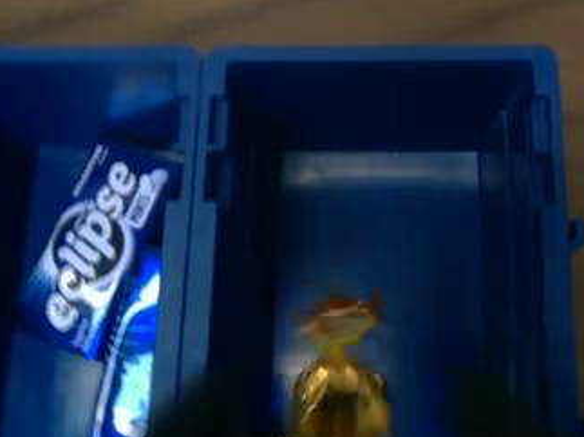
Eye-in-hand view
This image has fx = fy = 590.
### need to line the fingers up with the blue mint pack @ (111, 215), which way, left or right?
Left

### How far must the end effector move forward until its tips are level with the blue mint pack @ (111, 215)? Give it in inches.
4.2 in

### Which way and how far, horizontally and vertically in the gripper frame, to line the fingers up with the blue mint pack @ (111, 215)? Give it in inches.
Left: 3.5 in and down: 1.4 in

